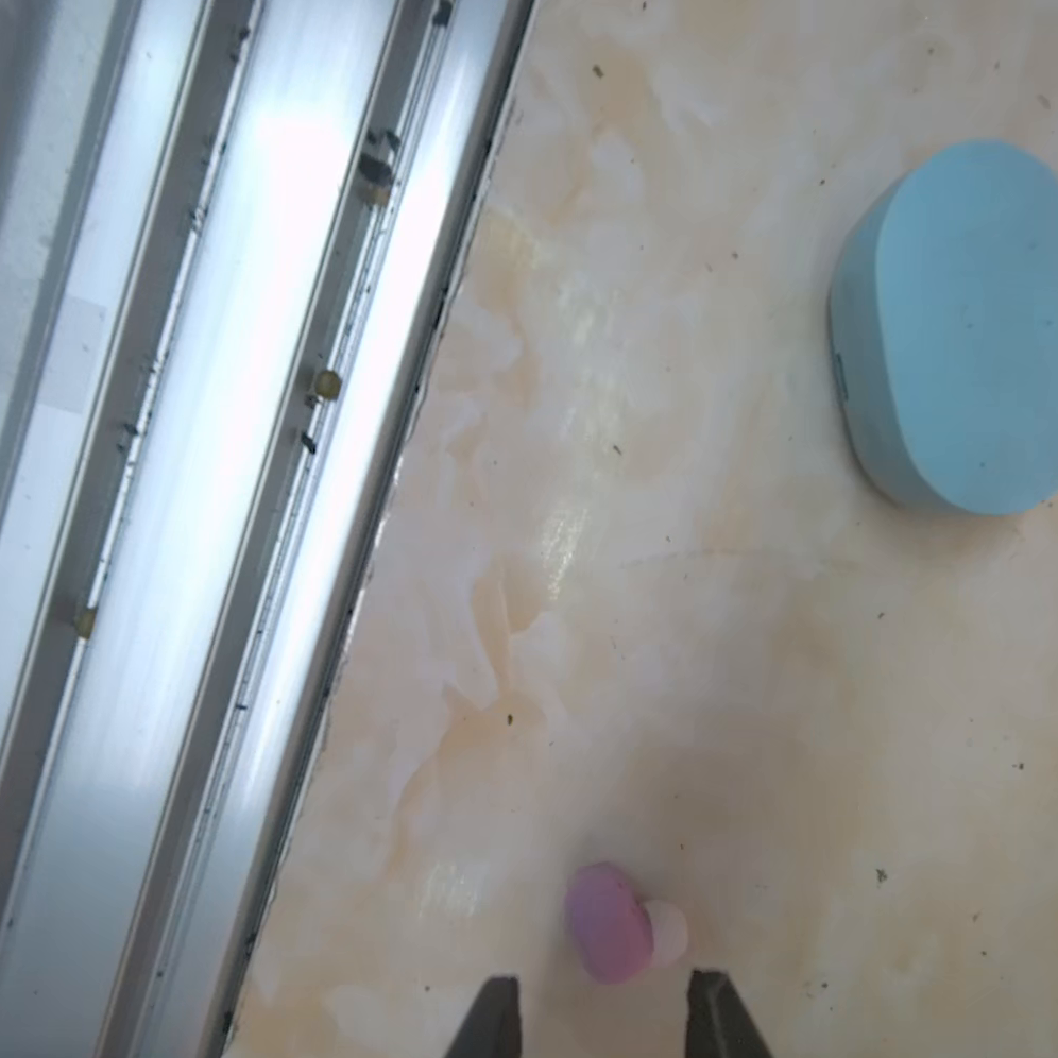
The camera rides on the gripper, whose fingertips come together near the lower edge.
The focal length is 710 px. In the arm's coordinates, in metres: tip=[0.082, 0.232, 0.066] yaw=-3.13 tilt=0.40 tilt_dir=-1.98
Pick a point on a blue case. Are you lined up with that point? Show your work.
Blue case: pixel (967, 324)
Where the gripper would land: (557, 848)
Error right in the picture ≈ 0.066 m
Error up in the picture ≈ 0.093 m
Picture right, in the arm's axes = (cos(yaw), sin(yaw)) = (cos(-3.13), sin(-3.13)) = (-1.000, -0.012)
Picture up, in the arm's axes = (-sin(yaw), cos(yaw)) = (0.012, -1.000)
Move = error right × picture right + error up × picture up = 0.066 × (-1.000, -0.012) + 0.093 × (0.012, -1.000) = (-0.065, -0.094) m
Goal = tip + move = (0.082, 0.232) + (-0.065, -0.094) = (0.017, 0.138) m
Distance to move = √((-0.065)² + (-0.094)²) = 0.114 m
Lined up (within 0.02 m)? 0.114 ≥ 0.02, so no
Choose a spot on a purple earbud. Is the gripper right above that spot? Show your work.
Purple earbud: pixel (609, 924)
Where the gripper would land: (557, 848)
Error right in the picture ≈ 0.009 m
Error up in the picture ≈ -0.010 m
Picture right, in the arm's axes = (cos(yaw), sin(yaw)) = (cos(-3.13), sin(-3.13)) = (-1.000, -0.012)
Picture up, in the arm's axes = (-sin(yaw), cos(yaw)) = (0.012, -1.000)
Move = error right × picture right + error up × picture up = 0.009 × (-1.000, -0.012) + (-0.010) × (0.012, -1.000) = (-0.009, 0.010) m
Goal = tip + move = (0.082, 0.232) + (-0.009, 0.010) = (0.073, 0.242) m
Distance to move = √((-0.009)² + 0.010²) = 0.013 m
Lined up (within 0.02 m)? 0.013 < 0.02, so yes
